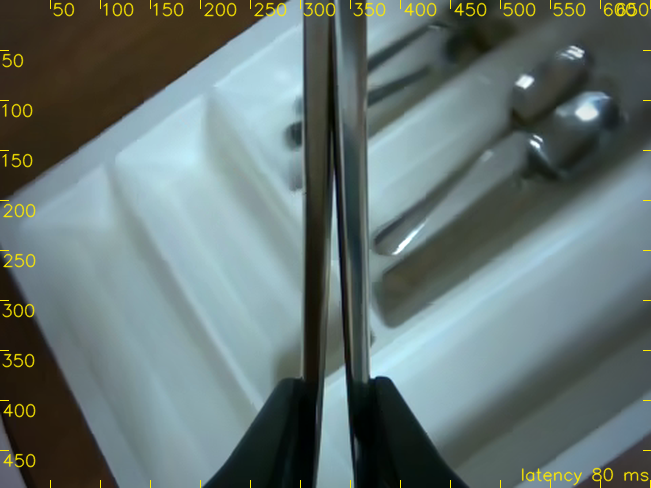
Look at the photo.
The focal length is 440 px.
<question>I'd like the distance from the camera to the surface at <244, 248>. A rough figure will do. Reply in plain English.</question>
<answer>The distance between the lens and the surface at <244, 248> is 321 millimetres.</answer>
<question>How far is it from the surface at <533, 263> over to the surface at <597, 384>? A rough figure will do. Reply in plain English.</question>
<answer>The real-world distance between the surface at <533, 263> and the surface at <597, 384> is approximately 79 millimetres.</answer>
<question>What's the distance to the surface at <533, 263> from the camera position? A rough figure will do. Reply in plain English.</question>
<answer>Seen from the camera, the surface at <533, 263> lies at a depth of 279 millimetres.</answer>
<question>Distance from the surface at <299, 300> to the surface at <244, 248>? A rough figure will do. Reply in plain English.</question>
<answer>The distance from the surface at <244, 248> to the surface at <299, 300> is 55 millimetres.</answer>
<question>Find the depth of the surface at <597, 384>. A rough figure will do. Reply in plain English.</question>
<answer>The camera's distance to the surface at <597, 384> comes out to 251 millimetres.</answer>
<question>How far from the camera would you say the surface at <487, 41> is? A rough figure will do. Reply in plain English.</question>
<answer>The estimated depth of the surface at <487, 41> from the camera is 315 millimetres.</answer>
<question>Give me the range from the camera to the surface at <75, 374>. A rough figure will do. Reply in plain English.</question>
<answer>The distance between the lens and the surface at <75, 374> is 277 millimetres.</answer>
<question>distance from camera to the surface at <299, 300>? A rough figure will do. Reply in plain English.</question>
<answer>The camera sees the surface at <299, 300> at a depth of 308 millimetres.</answer>
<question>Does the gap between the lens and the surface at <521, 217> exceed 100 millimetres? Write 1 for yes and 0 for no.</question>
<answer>1</answer>
